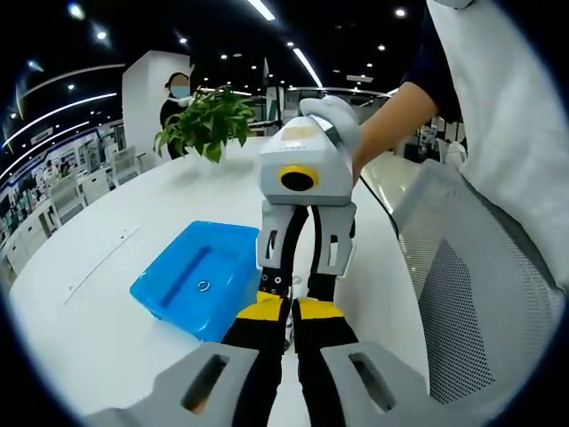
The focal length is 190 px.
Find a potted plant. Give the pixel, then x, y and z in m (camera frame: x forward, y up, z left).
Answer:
(208,125), at (0.499, 0.274, 0.248)

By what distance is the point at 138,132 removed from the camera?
2086mm

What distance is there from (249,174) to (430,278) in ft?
2.02

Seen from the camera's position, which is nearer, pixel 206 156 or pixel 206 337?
pixel 206 337

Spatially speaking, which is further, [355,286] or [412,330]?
[355,286]

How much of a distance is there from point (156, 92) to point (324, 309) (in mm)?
3555

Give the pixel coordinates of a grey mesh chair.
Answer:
[461, 294]

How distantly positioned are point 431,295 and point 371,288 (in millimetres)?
107

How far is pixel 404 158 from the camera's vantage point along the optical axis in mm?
4464

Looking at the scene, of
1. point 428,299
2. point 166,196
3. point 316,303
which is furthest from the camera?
point 166,196

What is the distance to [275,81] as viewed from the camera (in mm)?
4410

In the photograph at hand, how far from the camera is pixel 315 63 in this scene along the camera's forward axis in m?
3.72

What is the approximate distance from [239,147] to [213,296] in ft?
3.95

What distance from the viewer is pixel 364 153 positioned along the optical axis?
0.675 ft

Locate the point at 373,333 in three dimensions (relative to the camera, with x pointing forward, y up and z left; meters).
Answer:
(0.165, -0.134, -0.096)

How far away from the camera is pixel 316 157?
0.12 metres

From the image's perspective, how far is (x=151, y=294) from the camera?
0.18 m

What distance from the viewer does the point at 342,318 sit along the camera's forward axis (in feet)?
0.26

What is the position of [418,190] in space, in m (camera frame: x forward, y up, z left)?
(0.327, 0.050, -0.275)
